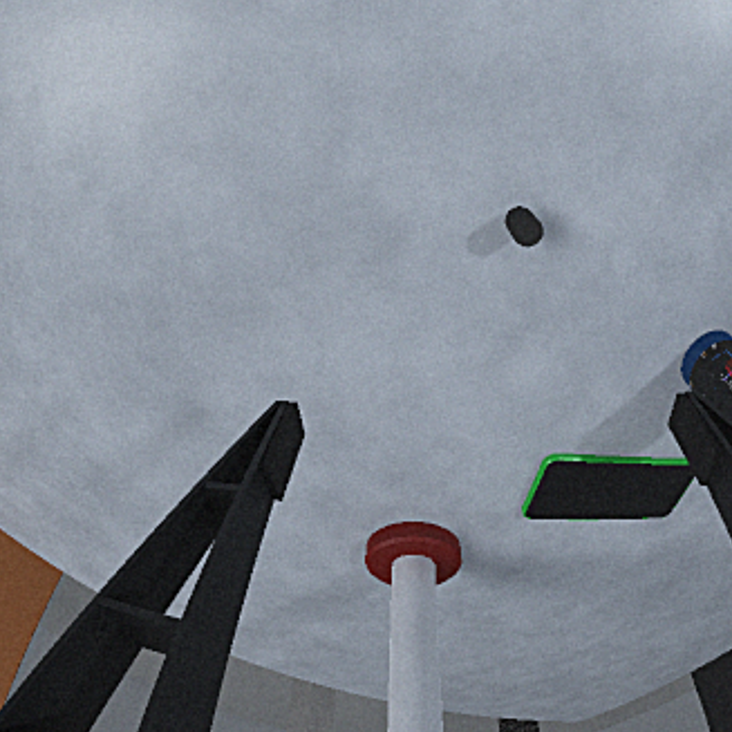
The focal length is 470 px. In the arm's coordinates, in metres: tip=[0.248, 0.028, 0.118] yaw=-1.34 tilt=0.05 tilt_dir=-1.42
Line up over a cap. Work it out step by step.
Cap: pixel (524, 227)
Going straight down, the gripper lands at: (446, 211)
Gap right in the image ≈ 0.041 m
Gap up in the image ≈ -0.004 m
Image right, in the arm's axes = (cos(yaw), sin(yaw)) = (cos(-1.34), sin(-1.34)) = (0.229, -0.973)
Image up, in the arm's axes = (-sin(yaw), cos(yaw)) = (0.973, 0.229)
Move = gap right × image right + gap up × image up = 0.041 × (0.229, -0.973) + (-0.004) × (0.973, 0.229) = (0.005, -0.041) m
New position = tip + move = (0.248, 0.028) + (0.005, -0.041) = (0.253, -0.013) m
Distance to move = √(0.005² + (-0.041)²) = 0.041 m
Lined up before the move (within 0.02 m)? 0.041 ≥ 0.02, so no
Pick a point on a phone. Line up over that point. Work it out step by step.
Phone: pixel (607, 486)
Going straight down, the gripper lands at: (446, 211)
Gap right in the image ≈ 0.136 m
Gap up in the image ≈ -0.233 m
Image right, in the arm's axes = (cos(yaw), sin(yaw)) = (cos(-1.34), sin(-1.34)) = (0.229, -0.973)
Image up, in the arm's axes = (-sin(yaw), cos(yaw)) = (0.973, 0.229)
Move = gap right × image right + gap up × image up = 0.136 × (0.229, -0.973) + (-0.233) × (0.973, 0.229) = (-0.196, -0.186) m
New position = tip + move = (0.248, 0.028) + (-0.196, -0.186) = (0.052, -0.158) m
Distance to move = √((-0.196)² + (-0.186)²) = 0.270 m
Lined up before the move (within 0.02 m)? 0.270 ≥ 0.02, so no
